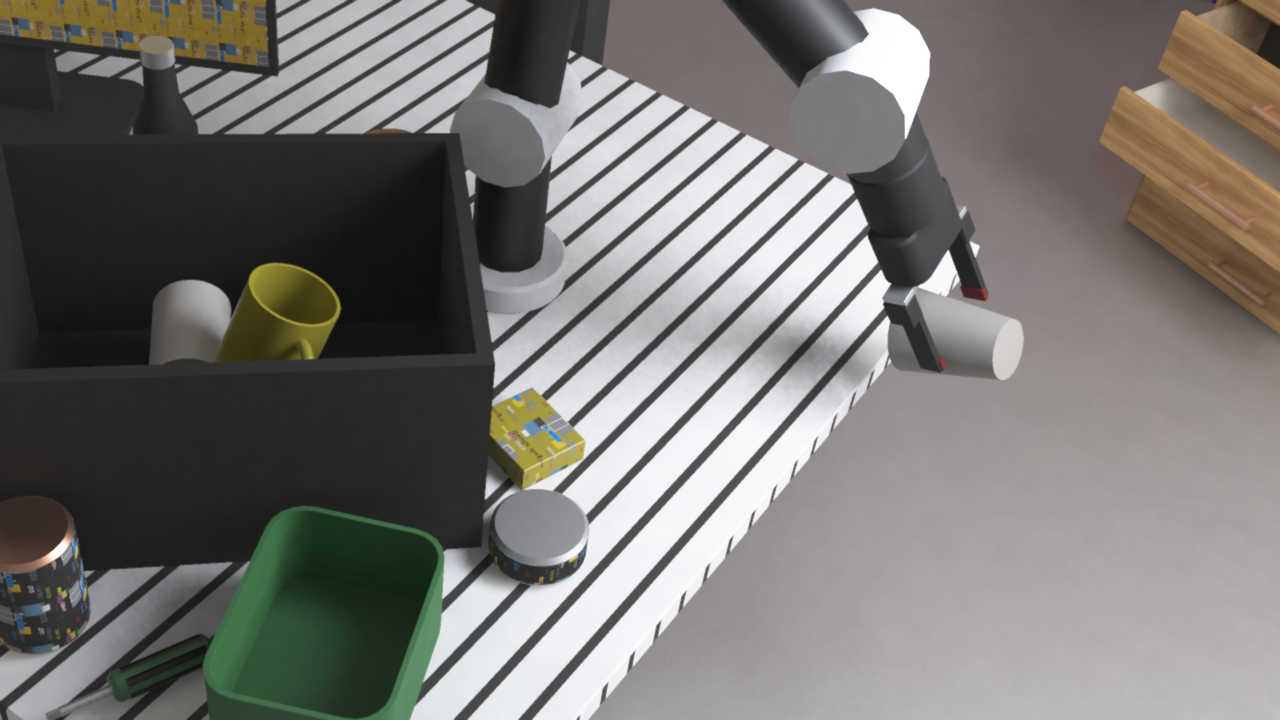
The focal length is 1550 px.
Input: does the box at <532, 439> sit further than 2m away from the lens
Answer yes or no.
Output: no
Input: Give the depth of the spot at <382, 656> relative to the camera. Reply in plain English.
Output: The spot at <382, 656> has a depth from the camera of 1.25m.
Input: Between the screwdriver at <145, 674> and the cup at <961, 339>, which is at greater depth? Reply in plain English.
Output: For the screwdriver at <145, 674> versus the cup at <961, 339>, the deeper object is the cup.
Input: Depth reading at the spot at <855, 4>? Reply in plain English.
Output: The spot at <855, 4> is at a depth of 3.30m.
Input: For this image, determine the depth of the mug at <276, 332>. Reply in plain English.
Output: Relative to the camera, the mug at <276, 332> sits at a depth of 1.25m.
